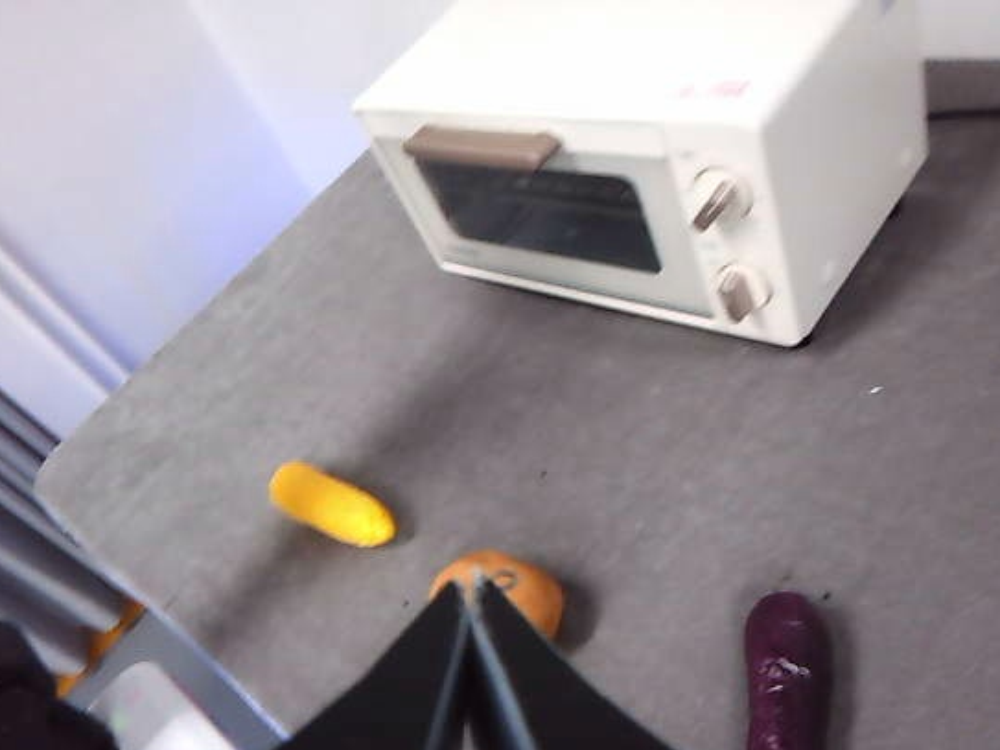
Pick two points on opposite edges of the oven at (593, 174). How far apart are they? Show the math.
Real size ≈ 41.8 cm
Opposite edges: (383, 174), (916, 174)
Size in the image = 916 - 383 = 533 px
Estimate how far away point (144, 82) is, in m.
1.436
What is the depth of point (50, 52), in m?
1.331
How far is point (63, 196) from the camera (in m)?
1.410
